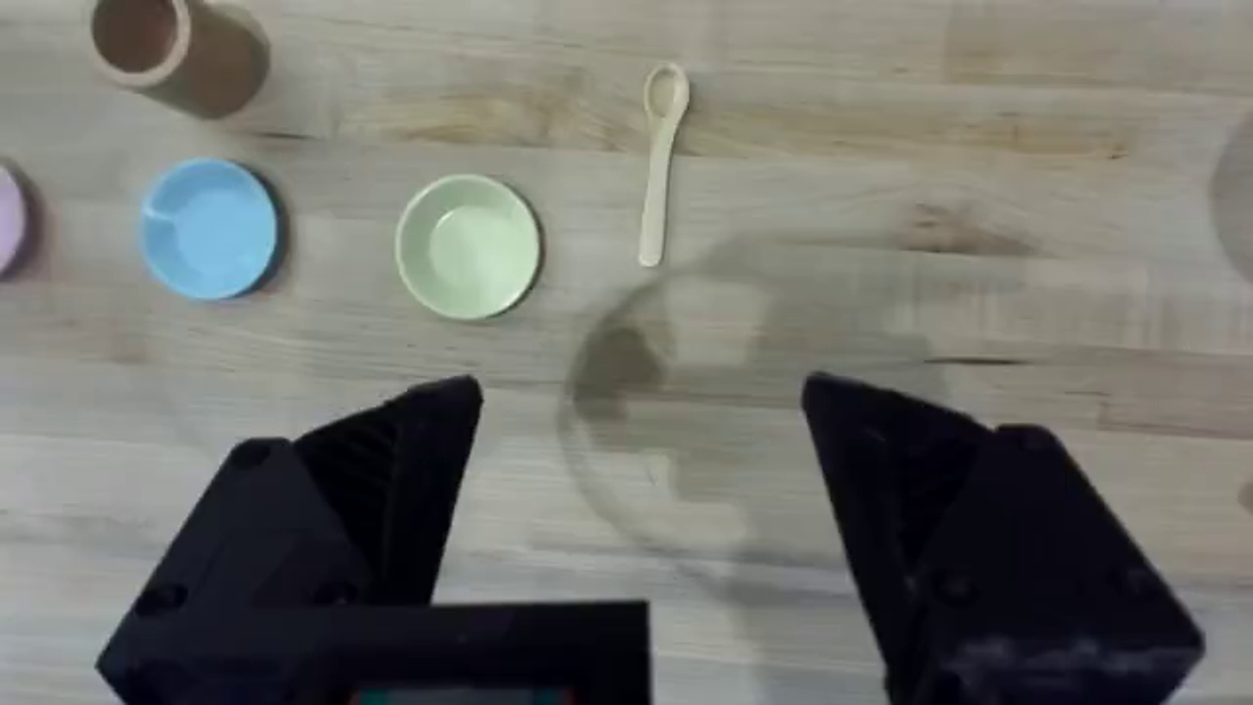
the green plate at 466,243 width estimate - 8.1 centimeters.
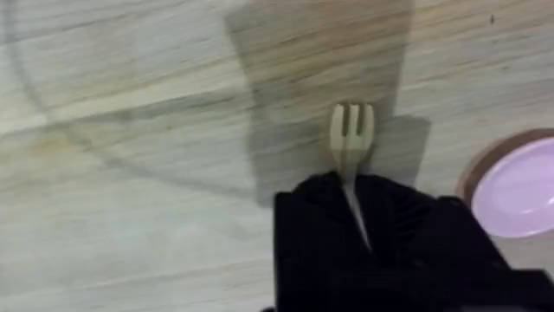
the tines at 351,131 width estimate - 2.8 centimeters.
